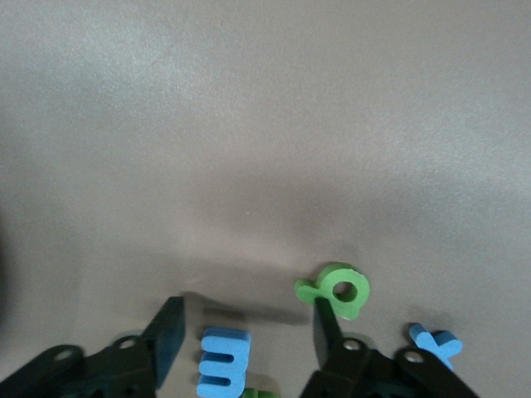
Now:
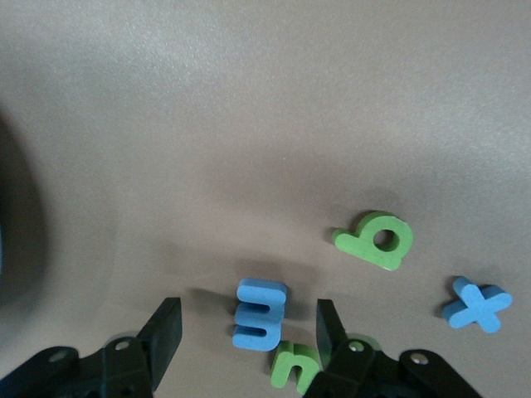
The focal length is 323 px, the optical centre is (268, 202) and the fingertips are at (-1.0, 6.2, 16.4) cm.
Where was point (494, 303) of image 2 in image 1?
[446, 350]
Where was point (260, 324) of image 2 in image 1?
[225, 373]
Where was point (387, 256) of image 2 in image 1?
[346, 306]
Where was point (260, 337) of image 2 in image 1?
[224, 387]
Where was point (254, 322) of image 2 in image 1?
[219, 372]
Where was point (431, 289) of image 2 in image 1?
[389, 336]
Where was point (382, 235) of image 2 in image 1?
[341, 286]
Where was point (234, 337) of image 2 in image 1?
[198, 386]
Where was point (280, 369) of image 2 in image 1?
out of view
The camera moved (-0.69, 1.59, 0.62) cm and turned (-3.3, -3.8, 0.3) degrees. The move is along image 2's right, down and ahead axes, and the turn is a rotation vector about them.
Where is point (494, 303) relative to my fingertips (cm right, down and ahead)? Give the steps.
Same point in image 1: (446, 350)
Lens distortion: small
With the camera's turn undone = (446, 350) rotated by (3.3, 3.8, -0.3) degrees = (471, 332)
Shift in y = 332 - 303 = 29 px
Pixels from centre = 332 - 202 = 130 px
Depth = (focal length * move down - pixels from centre * move ahead) / shift = (323 * 1.59 - 130 * 0.62) / 29 = (513.57 - 80.6) / 29 = 432.97 / 29 = 14.9 cm
Right of the camera ≈ 10.6 cm
Down from the camera ≈ 4.7 cm
Offset = (right, down, depth) - fingertips = (10.6, 4.7, 14.9) - (-1.0, 6.2, 16.4) = (11.6, -1.5, -1.5) cm
Between the fingers? no
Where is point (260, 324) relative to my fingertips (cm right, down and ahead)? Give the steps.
Same point in image 1: (225, 373)
Lens distortion: small
With the camera's turn undone = (225, 373) rotated by (3.3, 3.8, -0.3) degrees = (248, 349)
Shift in y = 349 - 324 = 25 px
Pixels from centre = 349 - 202 = 147 px
Depth = (focal length * move down - pixels from centre * move ahead) / shift = (323 * 1.59 - 147 * 0.62) / 25 = (513.57 - 91.14) / 25 = 422.43 / 25 = 16.9 cm
Right of the camera = (x - centre x) * depth / focal length = (260 - 268) * 16.9 / 323 = -0.4 cm
Down from the camera = (y - centre y) * depth / focal length = (324 - 202) * 16.9 / 323 = 6.4 cm
Offset = (right, down, depth) - fingertips = (-0.4, 6.4, 16.9) - (-1.0, 6.2, 16.4) = (0.6, 0.2, 0.5) cm
Between the fingers? yes
